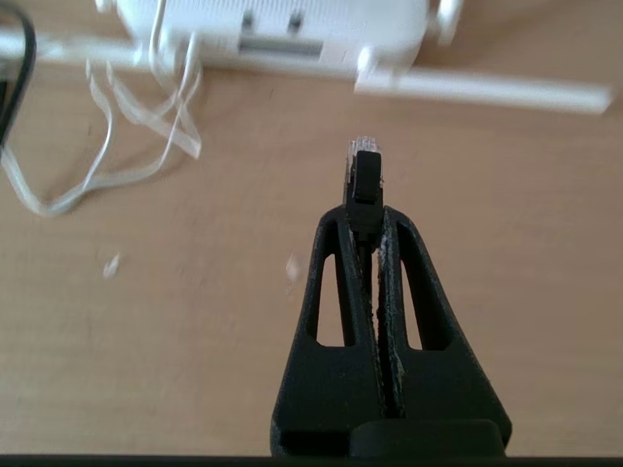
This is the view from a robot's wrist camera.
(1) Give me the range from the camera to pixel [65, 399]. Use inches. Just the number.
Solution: 9.1
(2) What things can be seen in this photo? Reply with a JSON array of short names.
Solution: ["black gripper", "white router", "white cables", "black cable", "brown wooden surface"]
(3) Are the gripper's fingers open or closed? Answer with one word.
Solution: Closed
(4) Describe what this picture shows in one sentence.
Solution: A black gripper points out over a brown wooden surface, with a blurry white device that looks like a router and some loose white cables at the top.
